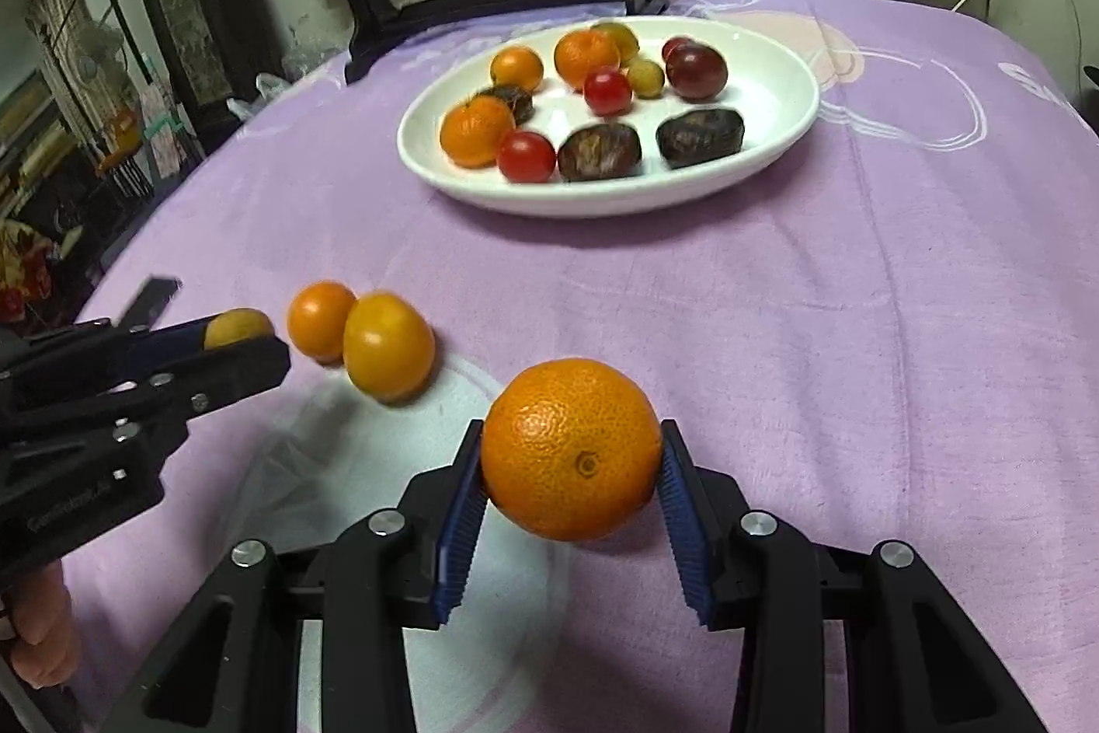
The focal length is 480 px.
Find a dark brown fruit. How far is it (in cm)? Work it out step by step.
Position in the image: (599, 151)
Endpoints: (557, 156), (640, 146)
Apparent span = √((640 - 557)² + (156 - 146)²) = 84 px
Actual span ≈ 4.0 cm
Depth = focal length · actual span / apparent span = 480 · 4.0 / 84 = 22.9 cm
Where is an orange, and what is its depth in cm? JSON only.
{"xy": [569, 439], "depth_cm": 9.5}
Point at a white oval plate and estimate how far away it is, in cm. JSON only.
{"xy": [772, 88], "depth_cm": 25.9}
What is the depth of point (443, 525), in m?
0.076
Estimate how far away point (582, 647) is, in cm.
11.3
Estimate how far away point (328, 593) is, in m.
0.055
